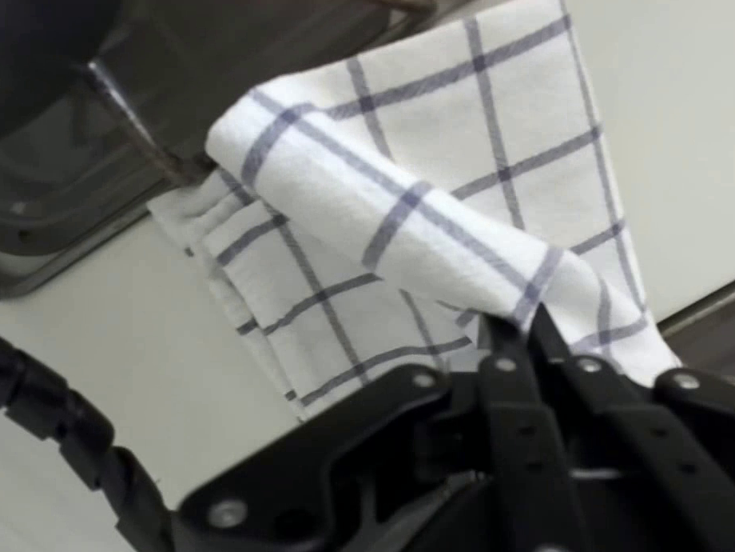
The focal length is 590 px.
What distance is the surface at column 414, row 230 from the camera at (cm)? The camera is 14.7 centimeters from the surface at column 414, row 230.
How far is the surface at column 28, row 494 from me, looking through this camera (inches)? Approximately 11.3 inches.
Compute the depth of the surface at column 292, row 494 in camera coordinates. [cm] I'd say 8.9 centimeters.
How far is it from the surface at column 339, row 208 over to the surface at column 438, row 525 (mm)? Estimated: 85 millimeters.
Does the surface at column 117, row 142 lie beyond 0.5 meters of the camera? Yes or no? No
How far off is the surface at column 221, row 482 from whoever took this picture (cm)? The depth is 9.2 centimeters.
